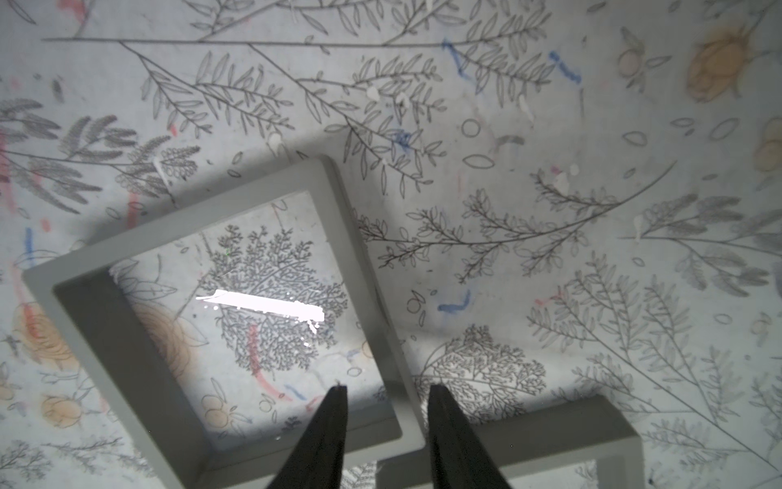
- Find the offset of the grey brooch box at (x=85, y=304) from the fingertip point, expressed in the gripper frame.
- 111 mm to the left / 25 mm up / 17 mm forward
